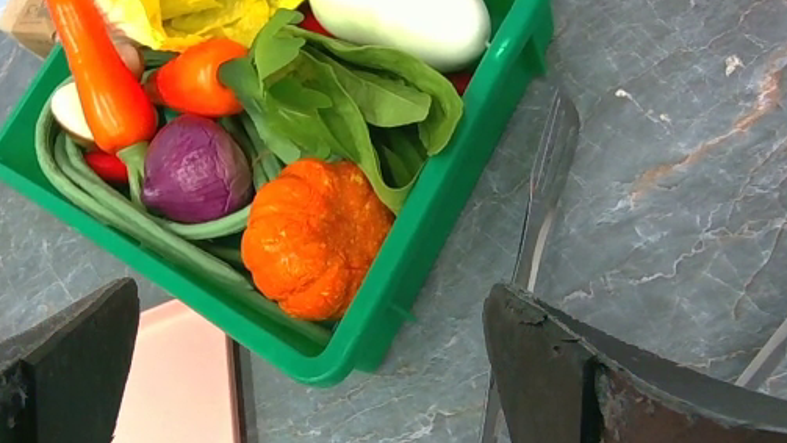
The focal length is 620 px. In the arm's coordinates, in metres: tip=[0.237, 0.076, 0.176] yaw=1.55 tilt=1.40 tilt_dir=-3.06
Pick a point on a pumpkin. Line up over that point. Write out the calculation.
Pumpkin: pixel (316, 227)
Where the gripper would land: (491, 411)
Offset right in the picture ≈ -0.050 m
Offset up in the picture ≈ 0.074 m
Picture right, in the arm's axes = (cos(yaw), sin(yaw)) = (cos(1.55), sin(1.55)) = (0.021, 1.000)
Picture up, in the arm's axes = (-sin(yaw), cos(yaw)) = (-1.000, 0.021)
Move = offset right * picture right + offset up * picture up = -0.050 * (0.021, 1.000) + 0.074 * (-1.000, 0.021) = (-0.075, -0.048) m
Goal = tip + move = (0.237, 0.076) + (-0.075, -0.048) = (0.162, 0.028) m
Length of the move = sqrt((-0.075)^2 + (-0.048)^2) = 0.089 m
Lined up before the move (within 0.02 m)? 0.089 >= 0.02, so no
